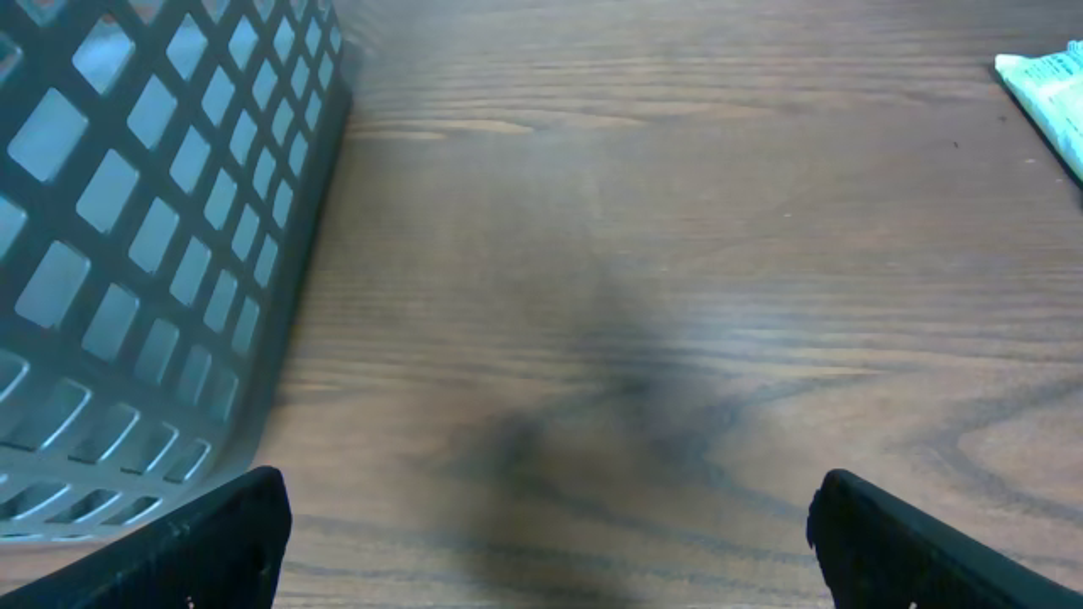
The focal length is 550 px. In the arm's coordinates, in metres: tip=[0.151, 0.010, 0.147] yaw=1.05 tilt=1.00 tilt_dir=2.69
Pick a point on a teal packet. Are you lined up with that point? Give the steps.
Teal packet: pixel (1043, 78)
Spot straight below the gripper: (580, 579)
Offset right in the picture ≈ 0.284 m
Offset up in the picture ≈ 0.269 m
Picture right, in the arm's axes = (cos(yaw), sin(yaw)) = (cos(1.05), sin(1.05)) = (0.498, 0.867)
Picture up, in the arm's axes = (-sin(yaw), cos(yaw)) = (-0.867, 0.498)
Move = offset right × picture right + offset up × picture up = 0.284 × (0.498, 0.867) + 0.269 × (-0.867, 0.498) = (-0.092, 0.380) m
New position = tip + move = (0.151, 0.010) + (-0.092, 0.380) = (0.059, 0.390) m
Distance to move = √((-0.092)² + 0.380²) = 0.391 m
Lined up (within 0.02 m)? 0.391 ≥ 0.02, so no
